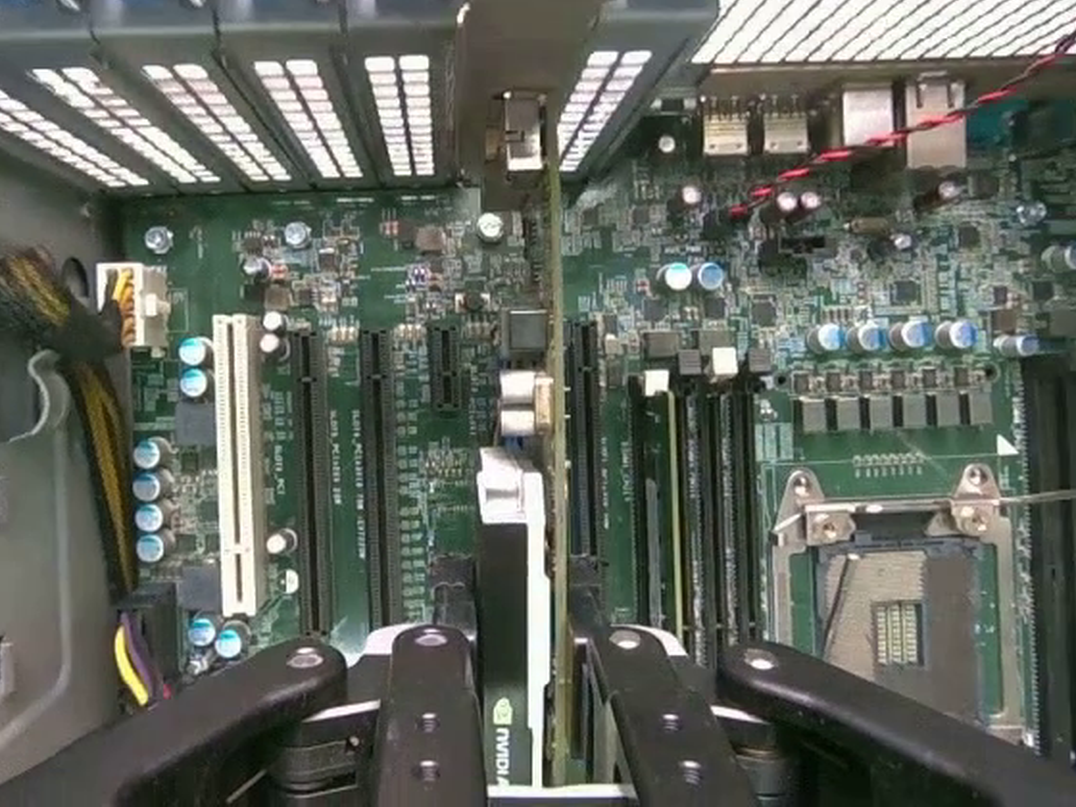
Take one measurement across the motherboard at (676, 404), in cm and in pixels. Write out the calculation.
Actual size: about 27.8 cm
Edge pixels: (133, 362), (1026, 431)
Apparent size = sqrt((1026 - 133)^2 + (431 - 362)^2) = 896 px
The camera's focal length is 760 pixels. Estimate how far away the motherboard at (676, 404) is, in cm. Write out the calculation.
Distance = focal length * actual size / apparent size = 760 * 27.8 / 896 = 23.6 cm
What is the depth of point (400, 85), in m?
0.151
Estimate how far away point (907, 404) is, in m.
0.227
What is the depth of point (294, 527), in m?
0.227
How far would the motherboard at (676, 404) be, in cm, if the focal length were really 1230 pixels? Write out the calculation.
Distance = focal length * actual size / apparent size = 1230 * 27.8 / 896 = 38.2 cm
